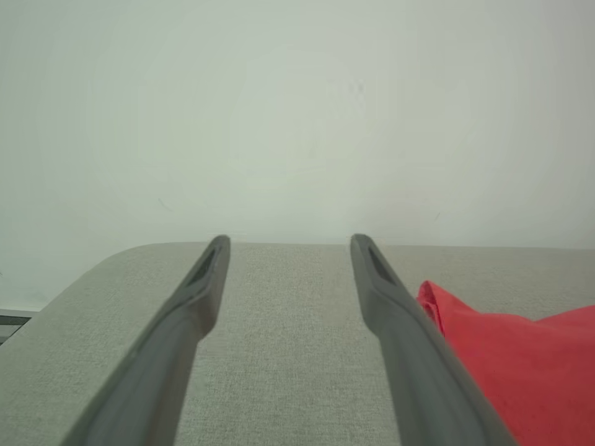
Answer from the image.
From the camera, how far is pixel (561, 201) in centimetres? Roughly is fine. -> about 65 cm
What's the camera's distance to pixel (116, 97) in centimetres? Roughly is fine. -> about 58 cm
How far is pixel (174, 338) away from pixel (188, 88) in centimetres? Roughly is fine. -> about 61 cm
